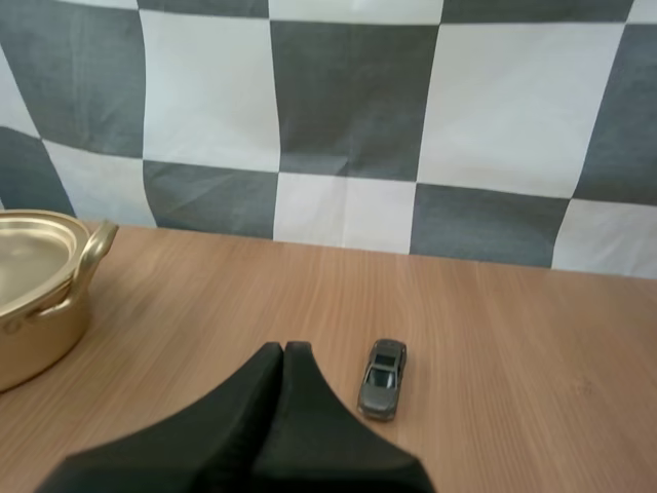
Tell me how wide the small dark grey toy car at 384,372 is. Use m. The small dark grey toy car at 384,372: about 0.025 m.
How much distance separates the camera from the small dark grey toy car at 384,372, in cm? Its depth is about 27.2 cm.
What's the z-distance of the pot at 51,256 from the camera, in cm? It's about 29.9 cm away.
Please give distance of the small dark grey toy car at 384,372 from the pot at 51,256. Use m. My estimate is 0.262 m.
